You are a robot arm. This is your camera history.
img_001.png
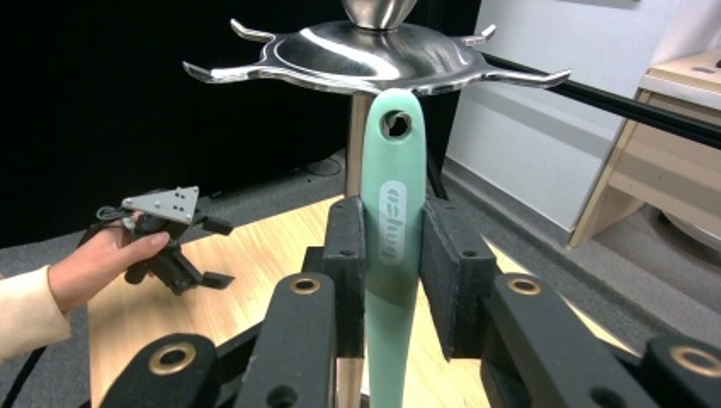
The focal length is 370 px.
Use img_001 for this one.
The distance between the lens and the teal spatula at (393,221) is 4 inches.
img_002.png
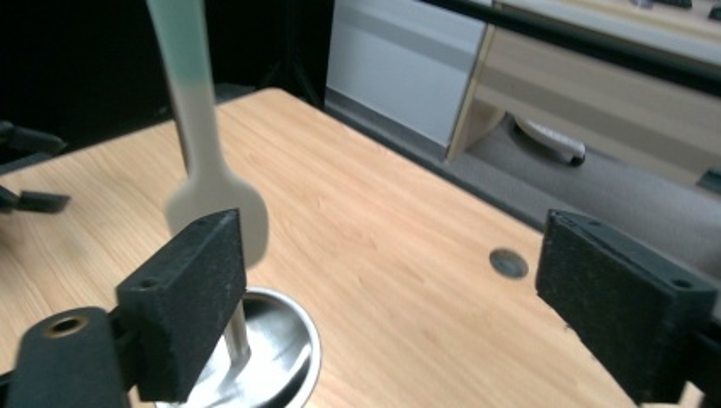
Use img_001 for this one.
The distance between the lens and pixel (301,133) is 64 inches.
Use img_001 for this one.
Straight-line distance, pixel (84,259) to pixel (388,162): 18 inches.
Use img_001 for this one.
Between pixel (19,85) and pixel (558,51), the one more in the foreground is pixel (19,85).
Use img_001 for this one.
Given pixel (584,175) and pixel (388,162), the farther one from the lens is pixel (584,175).
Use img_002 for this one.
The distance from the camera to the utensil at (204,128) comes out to 7 inches.
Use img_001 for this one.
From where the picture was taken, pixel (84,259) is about 16 inches away.
